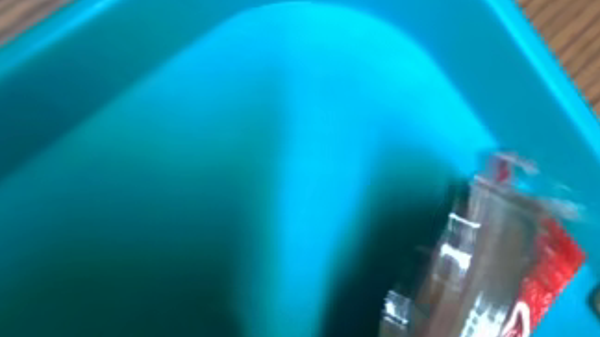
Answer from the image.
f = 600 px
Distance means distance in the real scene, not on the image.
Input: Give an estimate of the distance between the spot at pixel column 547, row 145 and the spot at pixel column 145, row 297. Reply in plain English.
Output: Measured in 3D, the distance from the spot at pixel column 547, row 145 to the spot at pixel column 145, row 297 is 0.087 m.
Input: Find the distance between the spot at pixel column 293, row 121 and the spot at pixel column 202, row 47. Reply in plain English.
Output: The estimated distance from the spot at pixel column 202, row 47 to the spot at pixel column 293, row 121 is 0.023 m.
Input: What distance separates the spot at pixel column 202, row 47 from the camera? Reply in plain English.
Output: From where the picture was taken, the spot at pixel column 202, row 47 is about 0.121 m away.
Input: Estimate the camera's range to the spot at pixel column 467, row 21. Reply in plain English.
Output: From the viewpoint of this photo, the spot at pixel column 467, row 21 is 0.120 m away.
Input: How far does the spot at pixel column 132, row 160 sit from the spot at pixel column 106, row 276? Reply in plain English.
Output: The 3D distance between the spot at pixel column 106, row 276 and the spot at pixel column 132, row 160 comes to 0.022 m.
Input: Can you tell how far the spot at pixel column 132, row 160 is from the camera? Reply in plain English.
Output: Along the camera's viewing axis, the spot at pixel column 132, row 160 is 0.118 m out.
